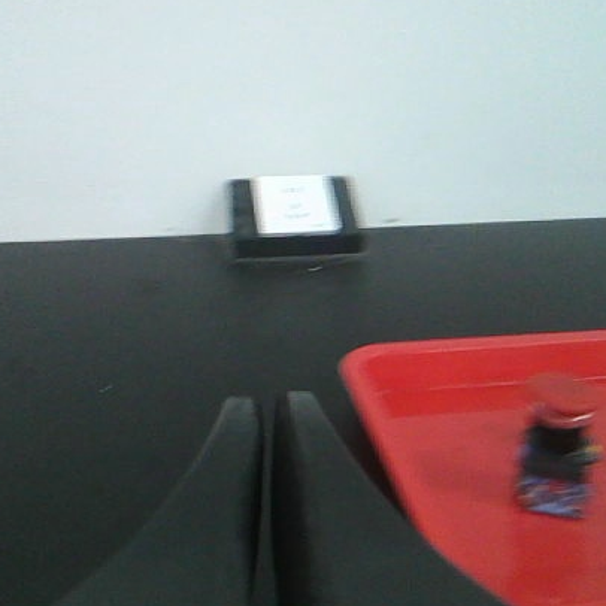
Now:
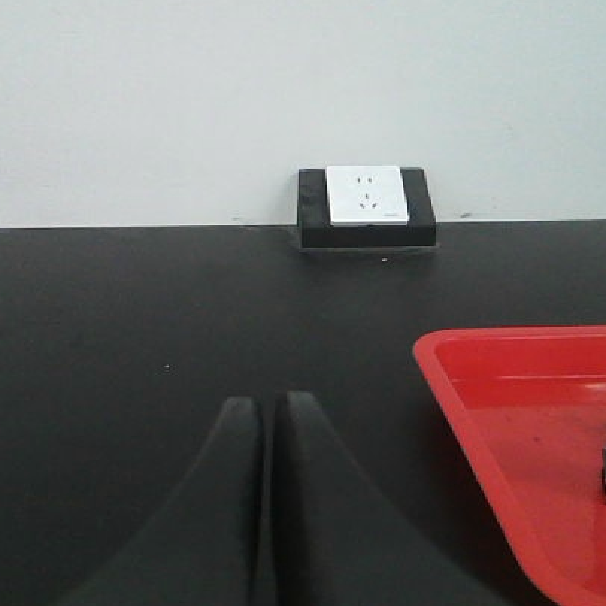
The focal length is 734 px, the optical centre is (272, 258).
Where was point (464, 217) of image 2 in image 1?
[389, 222]
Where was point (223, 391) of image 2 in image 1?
[161, 414]
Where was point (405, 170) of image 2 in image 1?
[331, 179]
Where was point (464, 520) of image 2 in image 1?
hidden
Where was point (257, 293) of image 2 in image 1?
[192, 308]
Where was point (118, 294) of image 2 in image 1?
[52, 315]
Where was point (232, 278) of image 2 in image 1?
[166, 293]
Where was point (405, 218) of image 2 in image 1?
[331, 227]
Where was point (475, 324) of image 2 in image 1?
[401, 333]
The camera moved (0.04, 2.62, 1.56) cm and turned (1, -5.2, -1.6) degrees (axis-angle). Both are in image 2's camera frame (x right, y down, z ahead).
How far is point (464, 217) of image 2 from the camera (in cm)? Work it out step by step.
Same point in image 1: (389, 222)
Lens distortion: small
With the camera's turn undone = (389, 222) rotated by (-1, 5.2, 1.6) degrees = (459, 239)
Disparity in y = 239 - 217 = 22 px
Pixels from centre = 239 - 258 = -19 px
Depth = (focal length * move down - pixels from centre * move ahead) / disparity = (734 * 2.62 - (-19) * 1.56) / 22 = (1923.08 - (-29.64)) / 22 = 1952.72 / 22 = 88.8 cm
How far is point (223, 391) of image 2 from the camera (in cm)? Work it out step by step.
Same point in image 1: (161, 414)
Lens distortion: small
With the camera's turn undone = (161, 414) rotated by (-1, 5.2, 1.6) degrees = (224, 424)
Disparity in y = 424 - 391 = 33 px
Pixels from centre = 424 - 258 = 166 px
Depth = (focal length * move down - pixels from centre * move ahead) / disparity = (734 * 2.62 - 166 * 1.56) / 33 = (1923.08 - 258.96) / 33 = 1664.12 / 33 = 50.4 cm
